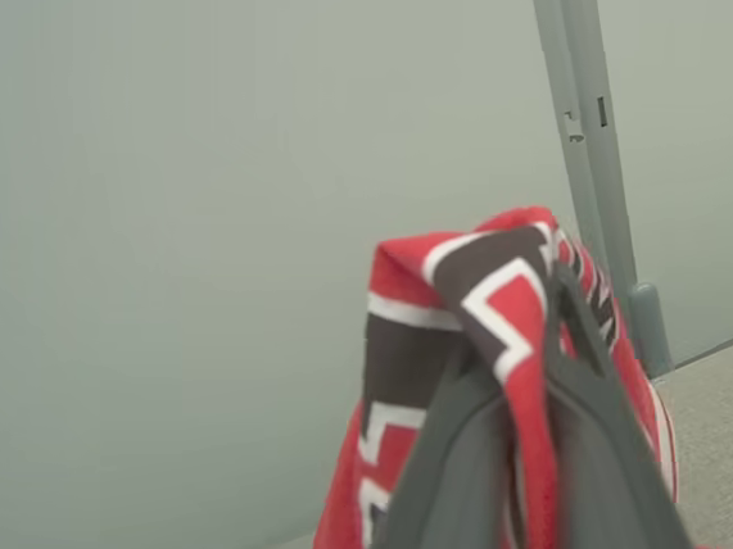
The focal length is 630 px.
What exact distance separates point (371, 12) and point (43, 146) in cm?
26.2

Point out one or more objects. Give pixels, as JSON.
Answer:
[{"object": "cloth", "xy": [511, 318]}]

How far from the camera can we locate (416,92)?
536 millimetres

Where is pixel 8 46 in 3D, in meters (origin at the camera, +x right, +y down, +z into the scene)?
(-0.239, -0.156, 0.474)

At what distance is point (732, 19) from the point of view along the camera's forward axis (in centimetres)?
55.3

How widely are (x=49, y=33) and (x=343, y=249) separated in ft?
0.87

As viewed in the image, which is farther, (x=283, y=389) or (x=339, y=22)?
(x=283, y=389)

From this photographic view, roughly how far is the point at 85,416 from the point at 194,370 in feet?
0.31

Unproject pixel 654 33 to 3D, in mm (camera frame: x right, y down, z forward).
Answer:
(270, -230, 545)

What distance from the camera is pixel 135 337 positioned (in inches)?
23.00

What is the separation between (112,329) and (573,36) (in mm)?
469

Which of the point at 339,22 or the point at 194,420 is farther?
the point at 194,420

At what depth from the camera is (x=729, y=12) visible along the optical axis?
549 mm

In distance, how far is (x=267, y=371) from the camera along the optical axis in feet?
2.04

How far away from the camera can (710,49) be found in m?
0.56

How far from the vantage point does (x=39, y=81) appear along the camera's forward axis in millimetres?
488

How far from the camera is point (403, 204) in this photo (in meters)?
0.58
